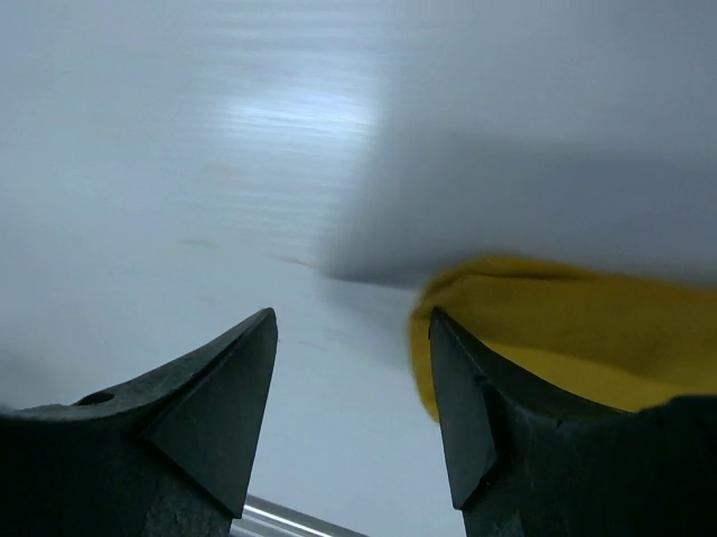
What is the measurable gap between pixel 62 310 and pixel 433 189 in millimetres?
233

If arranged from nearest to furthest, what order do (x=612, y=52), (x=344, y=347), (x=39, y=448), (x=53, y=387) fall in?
(x=39, y=448)
(x=612, y=52)
(x=344, y=347)
(x=53, y=387)

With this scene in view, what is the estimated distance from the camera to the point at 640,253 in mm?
123

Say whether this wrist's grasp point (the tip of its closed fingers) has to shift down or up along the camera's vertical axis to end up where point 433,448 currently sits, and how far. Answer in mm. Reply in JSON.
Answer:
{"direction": "down", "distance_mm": 68}

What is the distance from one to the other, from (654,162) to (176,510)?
0.130 meters

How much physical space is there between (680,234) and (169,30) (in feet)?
0.519

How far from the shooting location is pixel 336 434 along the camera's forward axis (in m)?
0.229

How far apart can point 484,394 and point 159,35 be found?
13.9 centimetres

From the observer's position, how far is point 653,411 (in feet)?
0.122

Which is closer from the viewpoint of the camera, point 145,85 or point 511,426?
point 511,426

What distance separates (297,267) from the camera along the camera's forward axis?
0.171 metres

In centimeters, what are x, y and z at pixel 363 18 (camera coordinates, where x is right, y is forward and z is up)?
(-0.1, 11.3, 6.4)

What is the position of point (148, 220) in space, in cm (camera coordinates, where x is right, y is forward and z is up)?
(-9.2, 18.4, 1.9)

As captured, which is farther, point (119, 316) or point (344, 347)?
point (119, 316)

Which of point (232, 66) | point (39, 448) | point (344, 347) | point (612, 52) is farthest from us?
point (344, 347)

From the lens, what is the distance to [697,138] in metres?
0.103

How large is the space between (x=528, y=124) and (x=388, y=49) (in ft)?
0.136

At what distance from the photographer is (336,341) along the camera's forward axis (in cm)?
18.8

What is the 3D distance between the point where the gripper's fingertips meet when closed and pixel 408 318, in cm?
2.7

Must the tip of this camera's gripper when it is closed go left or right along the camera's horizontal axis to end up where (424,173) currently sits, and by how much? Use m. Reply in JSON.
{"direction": "right", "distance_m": 0.022}

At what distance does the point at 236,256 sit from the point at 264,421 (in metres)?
0.113

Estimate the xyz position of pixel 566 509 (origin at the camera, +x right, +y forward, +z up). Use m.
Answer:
(0.024, 0.053, -0.030)

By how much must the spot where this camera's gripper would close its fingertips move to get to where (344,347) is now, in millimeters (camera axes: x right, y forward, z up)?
(-5, 39, -16)

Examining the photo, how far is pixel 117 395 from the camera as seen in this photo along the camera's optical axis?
78 millimetres

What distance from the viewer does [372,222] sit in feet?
0.484

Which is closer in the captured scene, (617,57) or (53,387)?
(617,57)

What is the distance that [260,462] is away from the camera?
0.278m
